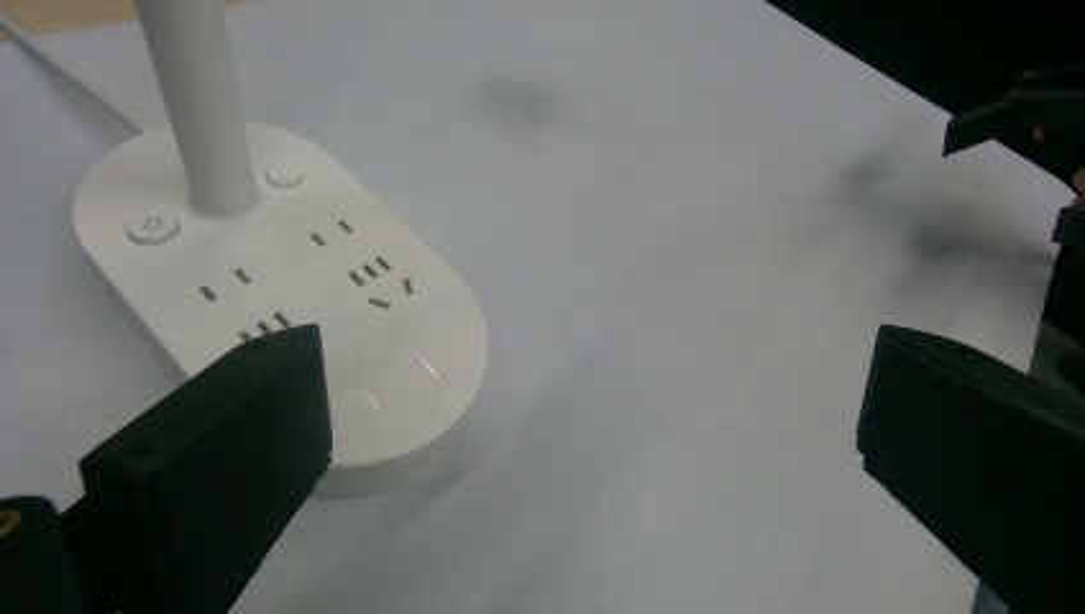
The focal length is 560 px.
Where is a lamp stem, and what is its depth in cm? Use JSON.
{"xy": [193, 103], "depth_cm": 17.5}
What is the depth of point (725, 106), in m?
0.426
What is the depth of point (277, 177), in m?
0.228
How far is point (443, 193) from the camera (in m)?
0.295
